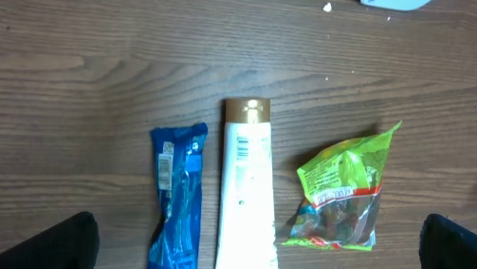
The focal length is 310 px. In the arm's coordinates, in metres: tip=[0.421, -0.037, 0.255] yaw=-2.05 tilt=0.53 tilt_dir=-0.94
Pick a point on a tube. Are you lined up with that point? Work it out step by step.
Tube: at (247, 250)
Where the gripper would land: (198, 156)
Offset right in the picture ~ 0.056 m
Offset up in the picture ~ -0.107 m
Picture right, in the arm's axes = (cos(yaw), sin(yaw)) = (cos(-2.05), sin(-2.05)) = (-0.461, -0.887)
Picture up, in the arm's axes = (-sin(yaw), cos(yaw)) = (0.887, -0.461)
Move = offset right * picture right + offset up * picture up = 0.056 * (-0.461, -0.887) + (-0.107) * (0.887, -0.461) = (-0.121, 0.000) m
New position = tip + move = (0.421, -0.037) + (-0.121, 0.000) = (0.300, -0.037) m
Distance to move = sqrt((-0.121)**2 + 0.000**2) = 0.121 m
Lined up (within 0.02 m)? 0.121 >= 0.02, so no
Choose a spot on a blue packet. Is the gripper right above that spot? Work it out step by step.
Blue packet: at (176, 141)
Where the gripper would land: (198, 156)
Offset right in the picture ~ -0.023 m
Offset up in the picture ~ 0.015 m
Picture right, in the arm's axes = (cos(yaw), sin(yaw)) = (cos(-2.05), sin(-2.05)) = (-0.461, -0.887)
Picture up, in the arm's axes = (-sin(yaw), cos(yaw)) = (0.887, -0.461)
Move = offset right * picture right + offset up * picture up = -0.023 * (-0.461, -0.887) + 0.015 * (0.887, -0.461) = (0.024, 0.013) m
New position = tip + move = (0.421, -0.037) + (0.024, 0.013) = (0.445, -0.024) m
Distance to move = sqrt(0.024**2 + 0.013**2) = 0.027 m
Lined up (within 0.02 m)? 0.027 >= 0.02, so no
